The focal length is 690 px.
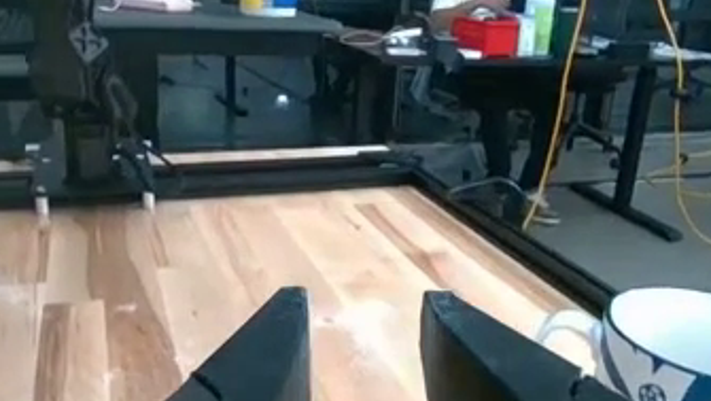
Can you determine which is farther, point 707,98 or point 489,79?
point 707,98

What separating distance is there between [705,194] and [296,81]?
2.18 metres

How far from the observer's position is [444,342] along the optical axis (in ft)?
0.30

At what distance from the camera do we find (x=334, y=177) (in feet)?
2.69

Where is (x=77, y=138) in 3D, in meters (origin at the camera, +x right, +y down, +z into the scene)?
(-0.288, -0.064, 0.694)

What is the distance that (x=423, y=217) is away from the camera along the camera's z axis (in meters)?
0.75

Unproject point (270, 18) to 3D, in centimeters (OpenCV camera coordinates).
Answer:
(-16.4, -35.0, 131.4)

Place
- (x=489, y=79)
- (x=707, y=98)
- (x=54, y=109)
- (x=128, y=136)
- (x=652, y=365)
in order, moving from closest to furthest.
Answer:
(x=652, y=365) < (x=54, y=109) < (x=128, y=136) < (x=489, y=79) < (x=707, y=98)

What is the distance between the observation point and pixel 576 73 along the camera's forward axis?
2984 millimetres

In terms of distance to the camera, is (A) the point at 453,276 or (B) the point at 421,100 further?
(B) the point at 421,100

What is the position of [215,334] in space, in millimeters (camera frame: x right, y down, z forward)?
(-99, 94, 479)

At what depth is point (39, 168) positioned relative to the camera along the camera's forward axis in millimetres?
725

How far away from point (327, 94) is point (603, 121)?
4.829 feet

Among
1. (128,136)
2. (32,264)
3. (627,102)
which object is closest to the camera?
(32,264)

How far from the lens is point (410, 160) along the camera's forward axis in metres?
0.89

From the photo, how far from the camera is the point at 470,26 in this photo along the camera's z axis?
265.4cm

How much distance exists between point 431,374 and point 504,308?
18.33 inches

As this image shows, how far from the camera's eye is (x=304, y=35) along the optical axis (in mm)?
1274

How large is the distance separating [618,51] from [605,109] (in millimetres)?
798

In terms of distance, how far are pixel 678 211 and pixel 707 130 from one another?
1.43 m

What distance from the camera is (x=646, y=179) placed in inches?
152.78

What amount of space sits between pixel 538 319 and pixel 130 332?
30.3cm

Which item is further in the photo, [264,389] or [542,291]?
[542,291]
